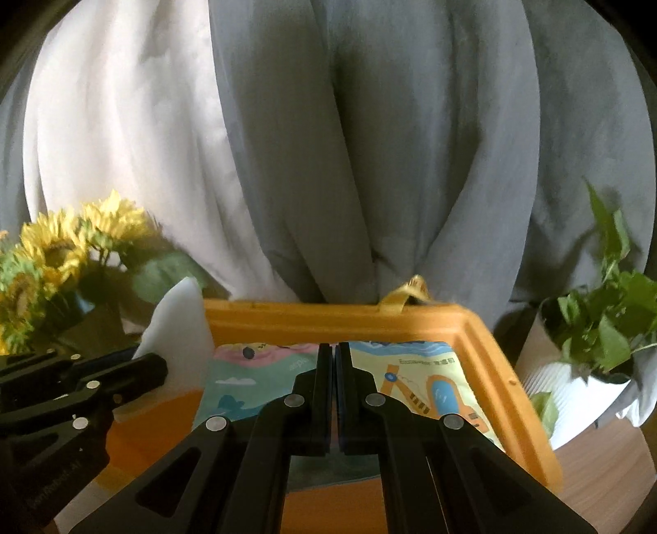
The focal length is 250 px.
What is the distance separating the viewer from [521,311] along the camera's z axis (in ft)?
0.987

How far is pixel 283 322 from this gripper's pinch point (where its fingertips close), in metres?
0.093

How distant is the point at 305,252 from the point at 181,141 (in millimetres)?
188

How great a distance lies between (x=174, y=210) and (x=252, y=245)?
0.376 ft

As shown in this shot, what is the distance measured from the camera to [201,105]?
21.7cm

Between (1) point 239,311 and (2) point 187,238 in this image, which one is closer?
(1) point 239,311

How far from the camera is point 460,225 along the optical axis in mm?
193

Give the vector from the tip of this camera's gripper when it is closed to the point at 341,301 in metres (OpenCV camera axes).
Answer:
(0.008, -0.016, 0.146)

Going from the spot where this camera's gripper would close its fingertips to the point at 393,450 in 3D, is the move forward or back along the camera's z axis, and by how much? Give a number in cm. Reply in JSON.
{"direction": "back", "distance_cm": 7.5}

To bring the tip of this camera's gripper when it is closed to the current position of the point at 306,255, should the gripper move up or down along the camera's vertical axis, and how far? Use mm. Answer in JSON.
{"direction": "up", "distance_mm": 65}

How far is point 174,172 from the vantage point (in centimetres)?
20.5

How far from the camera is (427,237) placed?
244 mm

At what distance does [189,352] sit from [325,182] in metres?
0.164

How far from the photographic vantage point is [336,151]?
0.604 ft

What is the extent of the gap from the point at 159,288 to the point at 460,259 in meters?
0.293

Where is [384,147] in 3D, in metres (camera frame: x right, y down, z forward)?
(0.044, -0.116, 0.192)

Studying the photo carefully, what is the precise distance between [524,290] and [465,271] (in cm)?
16.7

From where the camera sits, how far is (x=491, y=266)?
0.204 metres

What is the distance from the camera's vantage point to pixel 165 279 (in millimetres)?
221

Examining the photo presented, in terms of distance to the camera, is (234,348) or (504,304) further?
(504,304)

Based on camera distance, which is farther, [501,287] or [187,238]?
[187,238]

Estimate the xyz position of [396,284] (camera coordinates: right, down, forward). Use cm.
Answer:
(7.1, 0.2, 27.6)

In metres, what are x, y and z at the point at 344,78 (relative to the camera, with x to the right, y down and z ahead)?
(0.010, -0.169, 0.159)

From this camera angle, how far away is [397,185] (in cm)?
21.4

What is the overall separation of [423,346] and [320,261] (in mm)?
143

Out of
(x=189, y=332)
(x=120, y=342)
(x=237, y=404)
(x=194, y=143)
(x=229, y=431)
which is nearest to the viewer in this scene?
(x=229, y=431)

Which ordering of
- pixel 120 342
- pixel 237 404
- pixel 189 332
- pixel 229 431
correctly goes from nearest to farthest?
pixel 229 431, pixel 237 404, pixel 189 332, pixel 120 342
